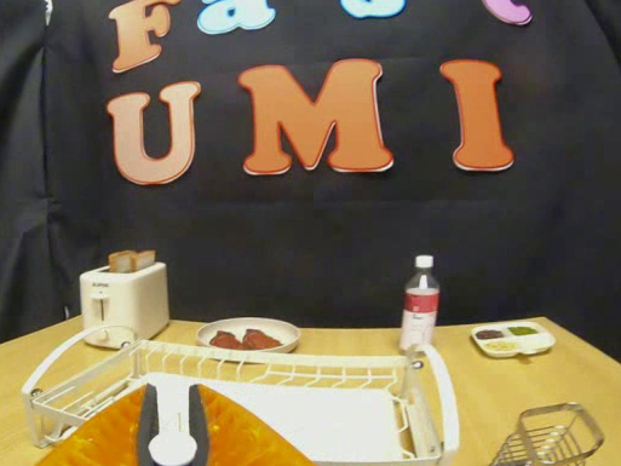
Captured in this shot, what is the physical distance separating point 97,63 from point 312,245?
0.868m

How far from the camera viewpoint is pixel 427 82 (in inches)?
33.60

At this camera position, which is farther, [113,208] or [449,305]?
[113,208]

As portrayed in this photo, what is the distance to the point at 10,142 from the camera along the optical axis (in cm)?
83.0

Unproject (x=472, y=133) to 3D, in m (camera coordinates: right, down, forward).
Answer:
(0.399, -0.249, 0.852)

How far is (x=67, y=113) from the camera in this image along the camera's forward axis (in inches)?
37.28

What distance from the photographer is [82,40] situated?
953mm

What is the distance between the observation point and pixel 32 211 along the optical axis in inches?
35.03

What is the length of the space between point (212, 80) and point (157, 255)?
54.2 centimetres

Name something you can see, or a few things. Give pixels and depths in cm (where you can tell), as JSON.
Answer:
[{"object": "orange plate", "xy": [243, 458], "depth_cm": 9.1}, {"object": "spoon", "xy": [172, 452], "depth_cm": 8.9}, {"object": "white dish rack", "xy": [231, 373], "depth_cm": 56.4}, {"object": "wire basket", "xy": [540, 458]}]

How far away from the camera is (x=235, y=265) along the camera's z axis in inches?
36.85

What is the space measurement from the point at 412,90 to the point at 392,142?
154 mm

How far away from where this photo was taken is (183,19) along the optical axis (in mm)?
917

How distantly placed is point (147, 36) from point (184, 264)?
2.462ft

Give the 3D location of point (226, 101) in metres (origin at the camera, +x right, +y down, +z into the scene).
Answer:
(-0.188, -0.373, 0.914)

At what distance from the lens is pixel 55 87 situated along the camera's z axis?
941 millimetres

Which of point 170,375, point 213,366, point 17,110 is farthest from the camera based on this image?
point 17,110
